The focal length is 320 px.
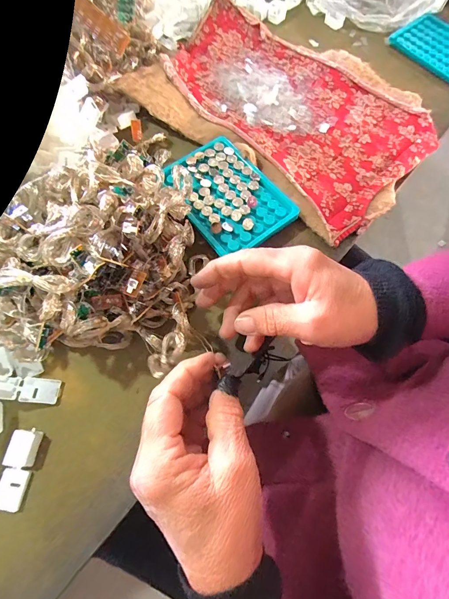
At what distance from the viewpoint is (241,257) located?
0.798ft

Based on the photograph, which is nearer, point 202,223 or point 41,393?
point 41,393

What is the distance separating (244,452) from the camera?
0.203m

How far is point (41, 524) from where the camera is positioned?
0.854ft

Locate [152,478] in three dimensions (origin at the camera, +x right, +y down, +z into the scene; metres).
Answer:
(-0.039, 0.098, 0.187)

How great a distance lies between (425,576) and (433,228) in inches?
48.81

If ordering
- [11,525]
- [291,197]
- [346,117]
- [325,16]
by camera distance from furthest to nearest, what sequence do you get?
[325,16]
[346,117]
[291,197]
[11,525]

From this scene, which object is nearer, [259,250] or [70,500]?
[259,250]

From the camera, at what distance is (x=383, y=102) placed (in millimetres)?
381

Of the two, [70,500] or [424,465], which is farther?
[70,500]

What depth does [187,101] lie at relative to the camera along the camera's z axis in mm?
378

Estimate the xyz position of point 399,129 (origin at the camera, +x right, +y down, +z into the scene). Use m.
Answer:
(0.209, -0.204, 0.368)

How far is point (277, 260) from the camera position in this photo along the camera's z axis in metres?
0.234

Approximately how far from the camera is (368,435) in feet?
0.892

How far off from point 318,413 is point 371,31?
0.531 m

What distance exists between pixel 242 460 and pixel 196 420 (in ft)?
0.223

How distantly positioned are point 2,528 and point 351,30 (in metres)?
0.685

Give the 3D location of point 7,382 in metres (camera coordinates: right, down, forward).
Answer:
(-0.176, 0.067, 0.278)

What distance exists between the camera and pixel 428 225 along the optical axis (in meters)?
1.138

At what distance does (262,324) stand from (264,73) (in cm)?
34.7

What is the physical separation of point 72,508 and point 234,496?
150 mm

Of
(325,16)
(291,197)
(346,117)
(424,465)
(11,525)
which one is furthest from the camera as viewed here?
(325,16)

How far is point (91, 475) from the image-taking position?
10.58 inches
